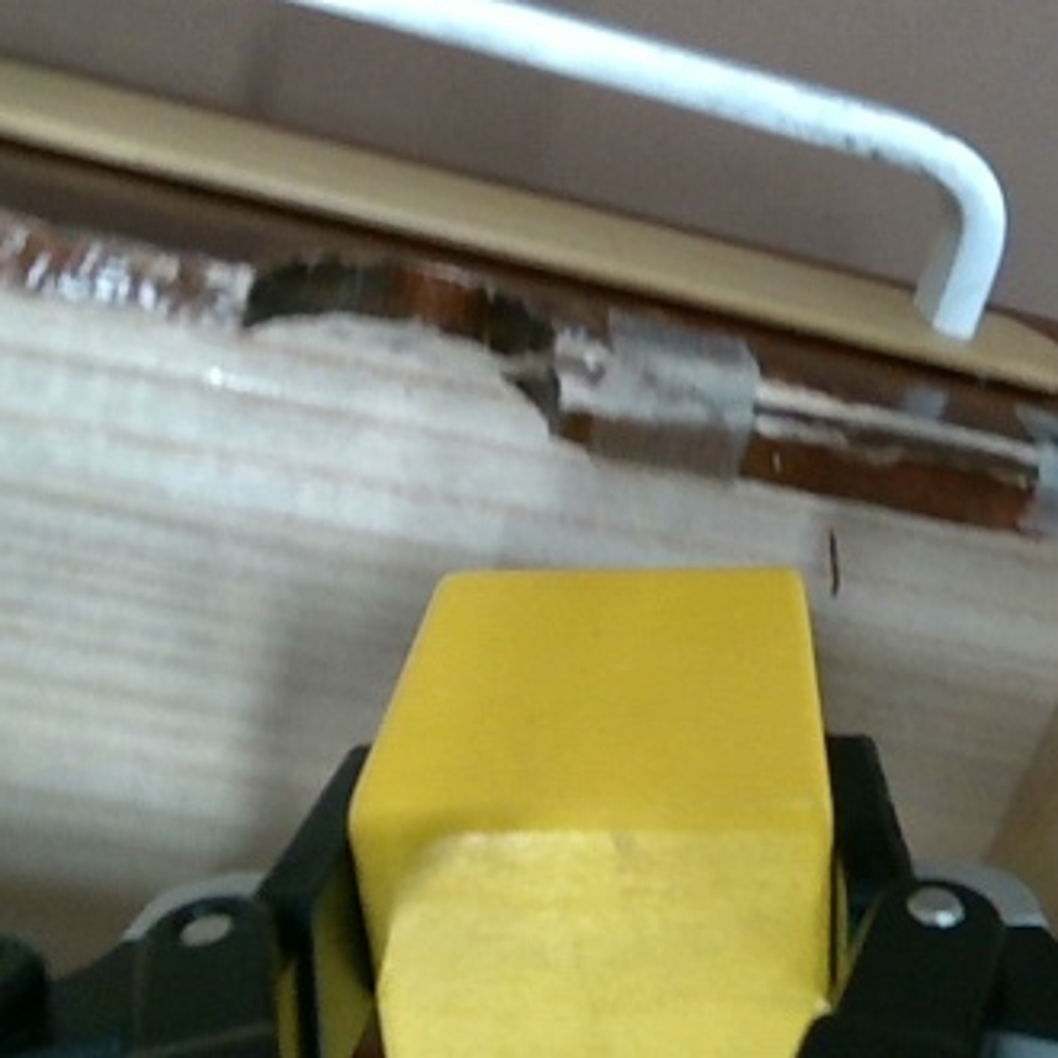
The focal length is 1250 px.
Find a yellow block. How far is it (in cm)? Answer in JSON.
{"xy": [594, 803], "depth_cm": 12.6}
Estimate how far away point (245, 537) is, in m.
0.23
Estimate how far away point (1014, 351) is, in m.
0.20
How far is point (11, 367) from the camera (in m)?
0.22
